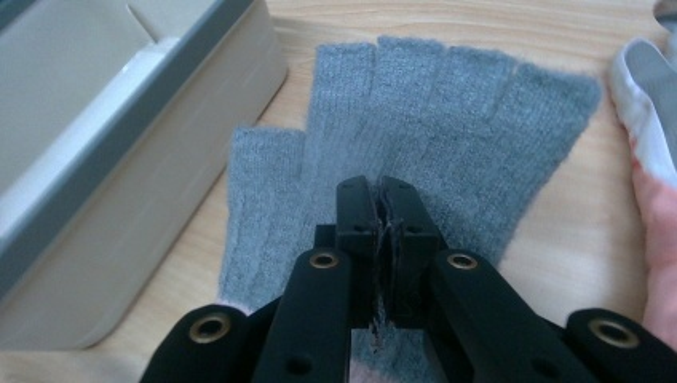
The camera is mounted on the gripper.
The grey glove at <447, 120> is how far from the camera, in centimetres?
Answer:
10.4 centimetres
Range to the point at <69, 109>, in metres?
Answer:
0.301 metres
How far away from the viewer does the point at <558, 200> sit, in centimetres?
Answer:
18.6 centimetres
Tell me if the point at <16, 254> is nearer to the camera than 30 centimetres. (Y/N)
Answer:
Y
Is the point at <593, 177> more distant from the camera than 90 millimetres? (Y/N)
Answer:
Y
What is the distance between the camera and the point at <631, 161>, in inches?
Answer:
7.4 inches
